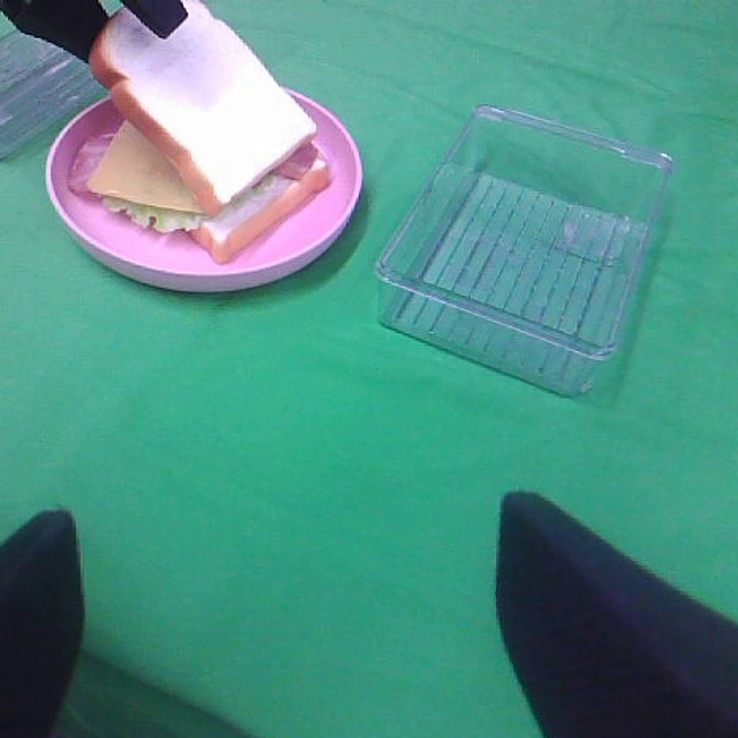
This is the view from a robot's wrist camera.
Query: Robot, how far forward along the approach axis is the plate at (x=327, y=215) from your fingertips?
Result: Roughly 0.408 metres.
